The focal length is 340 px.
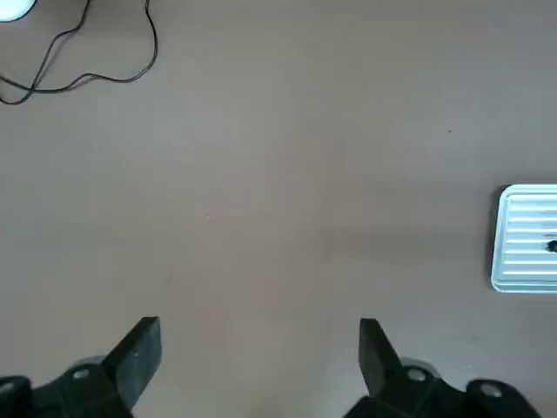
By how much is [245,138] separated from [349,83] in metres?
0.202

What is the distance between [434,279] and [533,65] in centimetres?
39.9

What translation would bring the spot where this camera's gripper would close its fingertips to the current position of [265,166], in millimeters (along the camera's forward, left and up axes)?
(449, 17, 135)

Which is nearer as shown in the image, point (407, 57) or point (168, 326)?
point (407, 57)

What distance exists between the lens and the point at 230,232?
627mm

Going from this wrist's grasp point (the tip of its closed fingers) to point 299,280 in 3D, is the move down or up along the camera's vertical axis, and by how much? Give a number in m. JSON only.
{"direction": "down", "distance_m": 0.076}

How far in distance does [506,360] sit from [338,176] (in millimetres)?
490

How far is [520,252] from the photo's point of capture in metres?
0.610

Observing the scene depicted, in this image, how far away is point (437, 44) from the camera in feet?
1.839

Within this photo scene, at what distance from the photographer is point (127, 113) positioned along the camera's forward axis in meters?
0.597

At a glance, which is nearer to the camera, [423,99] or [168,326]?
[423,99]

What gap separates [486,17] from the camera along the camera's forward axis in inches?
21.68

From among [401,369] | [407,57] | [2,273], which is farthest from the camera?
[2,273]

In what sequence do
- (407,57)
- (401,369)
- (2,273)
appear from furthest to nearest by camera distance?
(2,273) → (407,57) → (401,369)

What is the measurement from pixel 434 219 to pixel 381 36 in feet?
1.082

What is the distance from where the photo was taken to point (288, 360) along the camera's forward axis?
2.186ft

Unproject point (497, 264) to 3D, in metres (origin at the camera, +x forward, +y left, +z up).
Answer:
(0.610, -0.396, -0.092)

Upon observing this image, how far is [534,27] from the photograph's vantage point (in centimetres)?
55.1

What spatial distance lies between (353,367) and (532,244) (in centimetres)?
40.3

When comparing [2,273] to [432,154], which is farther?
[2,273]

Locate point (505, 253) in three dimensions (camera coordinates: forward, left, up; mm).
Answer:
(611, -411, -73)

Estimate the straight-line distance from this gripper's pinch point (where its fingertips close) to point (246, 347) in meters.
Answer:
0.554

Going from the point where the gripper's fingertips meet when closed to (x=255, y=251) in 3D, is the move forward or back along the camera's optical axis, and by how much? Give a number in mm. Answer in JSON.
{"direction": "forward", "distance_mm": 475}

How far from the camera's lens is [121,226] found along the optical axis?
0.633 meters

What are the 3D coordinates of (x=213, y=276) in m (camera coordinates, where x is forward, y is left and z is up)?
(0.643, 0.126, -0.119)

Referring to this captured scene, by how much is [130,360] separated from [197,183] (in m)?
0.522

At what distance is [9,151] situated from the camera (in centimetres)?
61.7
